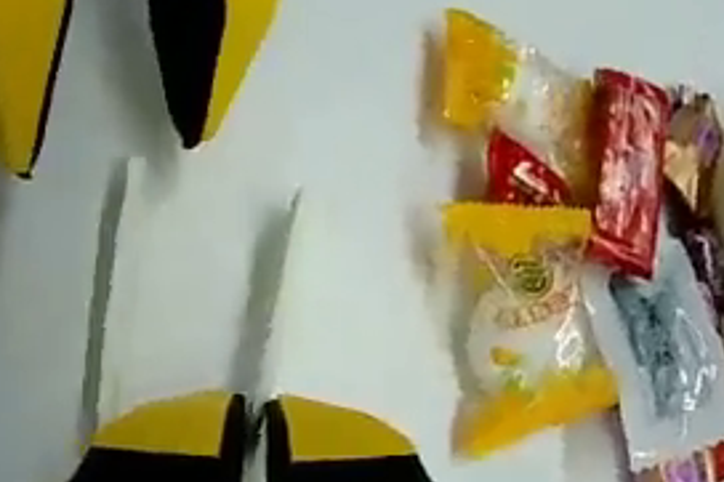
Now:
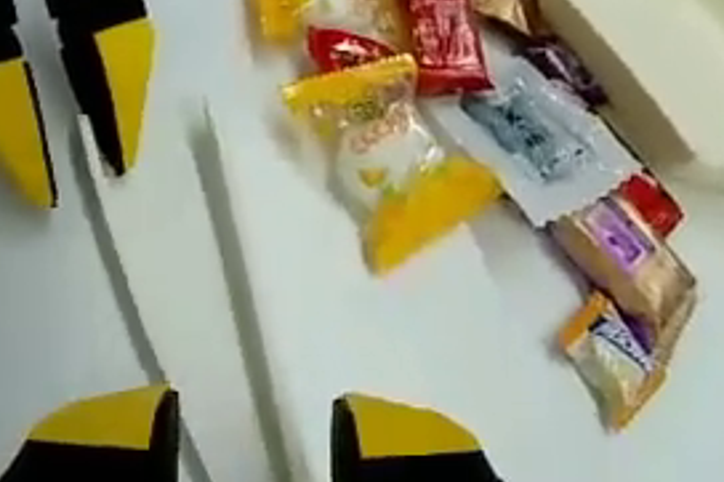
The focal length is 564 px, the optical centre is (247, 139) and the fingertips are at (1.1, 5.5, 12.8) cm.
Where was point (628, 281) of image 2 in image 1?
out of view
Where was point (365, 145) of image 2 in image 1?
[515, 323]
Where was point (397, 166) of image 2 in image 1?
[536, 358]
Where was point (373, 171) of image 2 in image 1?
[509, 353]
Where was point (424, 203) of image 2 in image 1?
[542, 406]
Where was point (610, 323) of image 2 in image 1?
out of view
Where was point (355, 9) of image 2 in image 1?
[547, 122]
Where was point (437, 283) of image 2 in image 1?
[510, 480]
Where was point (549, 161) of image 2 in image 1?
[668, 389]
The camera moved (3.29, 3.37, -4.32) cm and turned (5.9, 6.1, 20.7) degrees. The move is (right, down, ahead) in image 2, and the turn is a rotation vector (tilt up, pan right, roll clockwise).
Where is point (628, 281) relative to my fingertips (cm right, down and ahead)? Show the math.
Same point in image 1: out of view, so can't triangulate
Estimated depth ~ 15.3 cm
Right of the camera ~ 12.8 cm
Down from the camera ~ 4.7 cm
Offset = (right, down, depth) - fingertips = (12.8, 4.7, 15.3) - (1.1, 5.5, 12.8) = (11.7, -0.8, 2.5) cm
If I closed now, would that point be between the fingertips? no
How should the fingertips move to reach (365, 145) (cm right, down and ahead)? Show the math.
Same point in image 1: (515, 323)
Lens distortion: too large to triangulate
Estimated depth ~ 17.4 cm
Right of the camera = (x - centre x) * depth / focal length = (365 - 247) * 17.4 / 564 = 3.6 cm
Down from the camera = (y - centre y) * depth / focal length = (145 - 139) * 17.4 / 564 = 0.2 cm
Offset = (right, down, depth) - fingertips = (3.6, 0.2, 17.4) - (1.1, 5.5, 12.8) = (2.5, -5.3, 4.6) cm
If I closed now, would that point be between the fingertips? no
